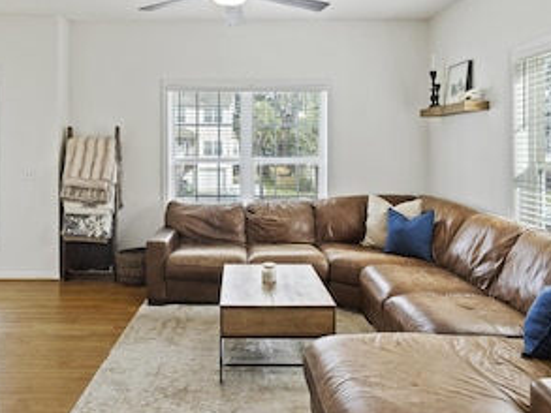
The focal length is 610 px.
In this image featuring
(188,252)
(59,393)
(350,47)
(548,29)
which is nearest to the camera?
(59,393)

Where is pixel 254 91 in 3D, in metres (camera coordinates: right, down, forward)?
(-0.22, -1.21, 6.24)

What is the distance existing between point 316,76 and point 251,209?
1553 millimetres

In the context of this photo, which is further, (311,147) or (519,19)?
(311,147)

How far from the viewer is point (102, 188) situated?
5788mm

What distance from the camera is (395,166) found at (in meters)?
6.40

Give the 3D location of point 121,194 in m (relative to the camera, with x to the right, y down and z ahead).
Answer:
(-1.59, -0.13, 6.18)

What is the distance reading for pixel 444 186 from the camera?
5.92 meters

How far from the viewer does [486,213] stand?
4940 millimetres

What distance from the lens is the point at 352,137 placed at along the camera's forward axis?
6330 mm

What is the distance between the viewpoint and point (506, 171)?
460 centimetres

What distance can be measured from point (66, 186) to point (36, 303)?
1.22m

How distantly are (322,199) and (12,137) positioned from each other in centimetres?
311

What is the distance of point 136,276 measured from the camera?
227 inches

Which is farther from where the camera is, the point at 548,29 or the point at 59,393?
the point at 548,29

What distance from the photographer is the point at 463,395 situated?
226 cm

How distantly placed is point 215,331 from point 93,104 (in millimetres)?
2930

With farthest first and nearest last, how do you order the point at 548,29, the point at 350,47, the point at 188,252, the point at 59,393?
the point at 350,47 → the point at 188,252 → the point at 548,29 → the point at 59,393

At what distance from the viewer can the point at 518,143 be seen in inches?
174

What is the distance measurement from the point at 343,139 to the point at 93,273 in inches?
114

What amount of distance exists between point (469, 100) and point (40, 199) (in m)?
4.02

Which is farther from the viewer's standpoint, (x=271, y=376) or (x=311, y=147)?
(x=311, y=147)

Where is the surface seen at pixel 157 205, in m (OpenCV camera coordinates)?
(-1.23, -0.02, 6.25)
